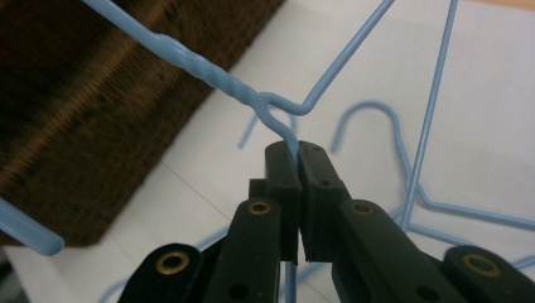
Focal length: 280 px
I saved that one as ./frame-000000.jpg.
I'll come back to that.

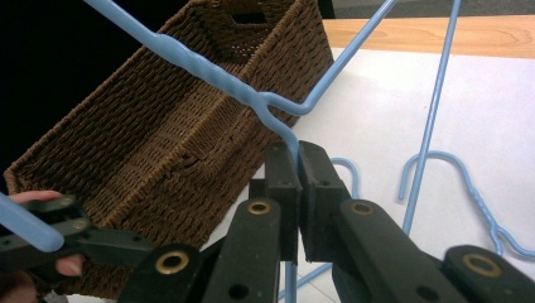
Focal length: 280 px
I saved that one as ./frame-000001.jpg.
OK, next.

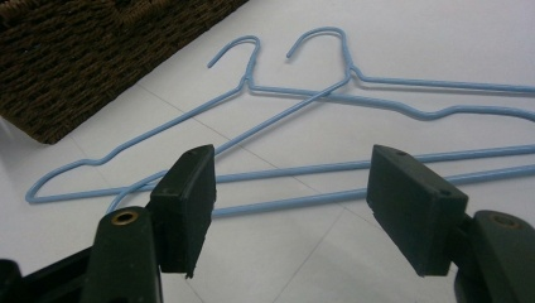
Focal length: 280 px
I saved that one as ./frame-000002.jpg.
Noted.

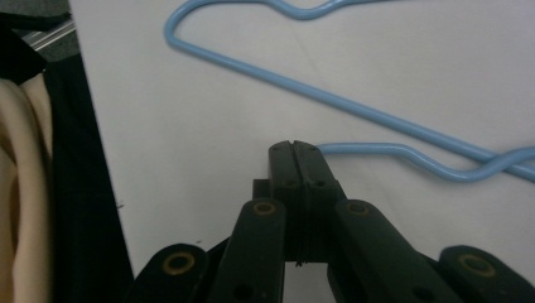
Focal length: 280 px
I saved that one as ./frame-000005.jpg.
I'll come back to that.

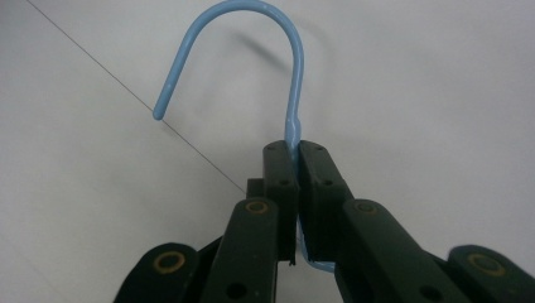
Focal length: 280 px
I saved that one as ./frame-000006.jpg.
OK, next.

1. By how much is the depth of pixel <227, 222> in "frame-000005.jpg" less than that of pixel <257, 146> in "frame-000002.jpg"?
10.1 cm
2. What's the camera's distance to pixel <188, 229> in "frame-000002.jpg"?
About 7.2 cm
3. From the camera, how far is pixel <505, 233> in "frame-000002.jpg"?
About 6.0 cm
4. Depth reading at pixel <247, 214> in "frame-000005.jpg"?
About 6.4 cm
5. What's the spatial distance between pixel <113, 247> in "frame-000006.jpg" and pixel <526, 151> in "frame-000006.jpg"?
About 18.8 cm
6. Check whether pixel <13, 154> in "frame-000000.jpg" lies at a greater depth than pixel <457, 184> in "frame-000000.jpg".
Yes
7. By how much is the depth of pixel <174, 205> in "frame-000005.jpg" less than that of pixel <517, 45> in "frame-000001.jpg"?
18.7 cm
